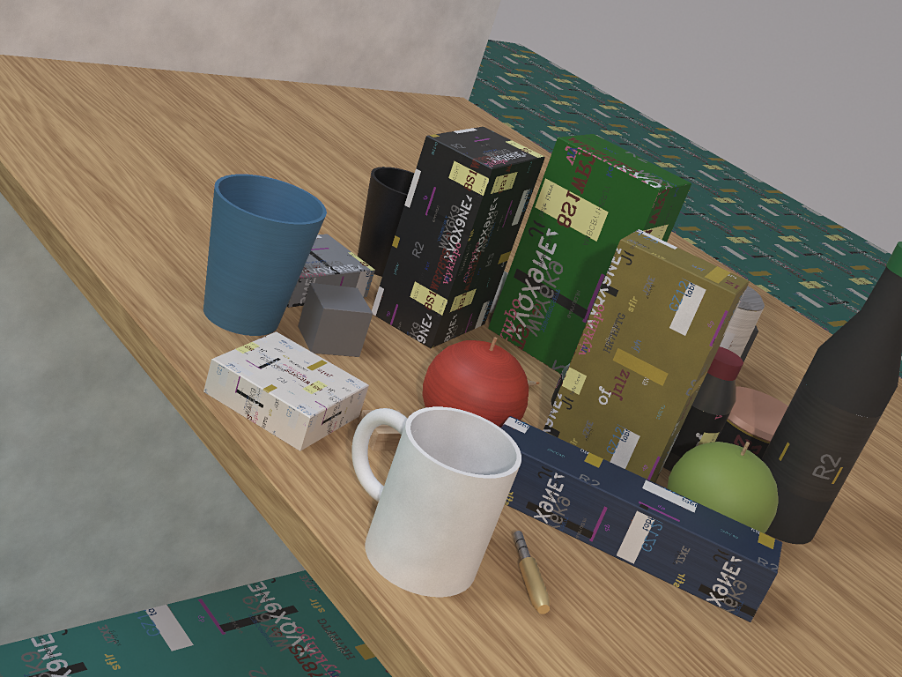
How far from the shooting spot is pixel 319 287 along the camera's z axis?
893mm

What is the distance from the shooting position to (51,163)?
3.429 ft

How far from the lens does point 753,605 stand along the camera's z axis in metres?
0.741

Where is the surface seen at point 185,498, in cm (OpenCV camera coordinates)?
(-41.8, 25.2, 180.5)

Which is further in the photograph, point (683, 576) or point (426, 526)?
point (683, 576)

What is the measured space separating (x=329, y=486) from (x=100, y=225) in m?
0.368

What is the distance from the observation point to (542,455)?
76.7 cm

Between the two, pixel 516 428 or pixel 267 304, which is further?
pixel 267 304

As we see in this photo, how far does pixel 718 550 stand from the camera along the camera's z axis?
73.7 cm

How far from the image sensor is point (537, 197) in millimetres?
964

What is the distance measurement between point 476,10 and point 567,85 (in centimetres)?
490.0

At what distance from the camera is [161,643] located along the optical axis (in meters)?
1.832

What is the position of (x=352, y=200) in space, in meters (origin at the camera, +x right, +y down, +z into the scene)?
(-0.103, -0.144, 1.197)

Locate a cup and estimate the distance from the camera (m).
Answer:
[257,250], 0.834 m

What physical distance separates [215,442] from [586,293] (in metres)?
0.344

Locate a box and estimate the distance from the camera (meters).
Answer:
(285, 390), 0.769 meters

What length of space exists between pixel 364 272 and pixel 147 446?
2.748 feet

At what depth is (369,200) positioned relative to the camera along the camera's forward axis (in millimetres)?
1028

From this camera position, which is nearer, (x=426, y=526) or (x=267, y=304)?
(x=426, y=526)
